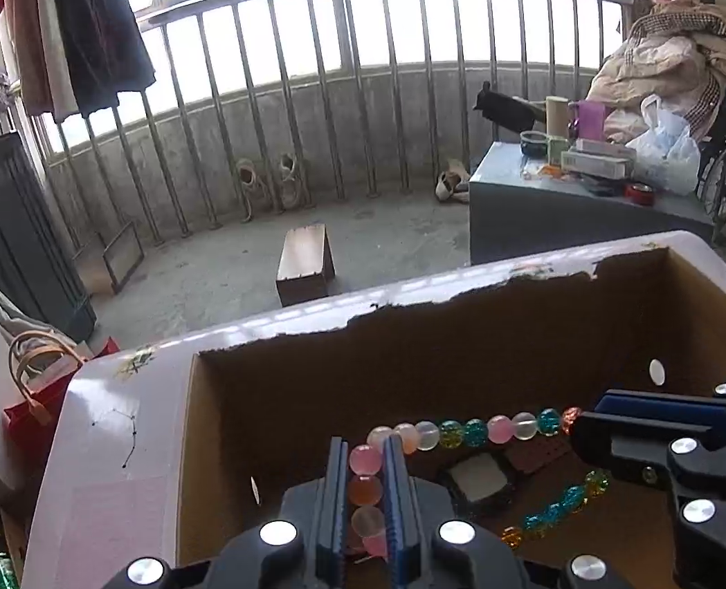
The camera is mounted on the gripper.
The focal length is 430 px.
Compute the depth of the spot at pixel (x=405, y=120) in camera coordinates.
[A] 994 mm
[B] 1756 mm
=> B
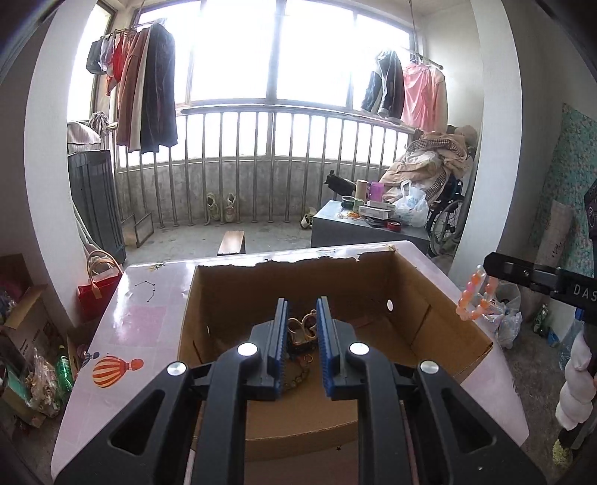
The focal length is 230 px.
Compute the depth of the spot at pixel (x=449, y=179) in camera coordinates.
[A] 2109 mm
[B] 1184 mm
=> B
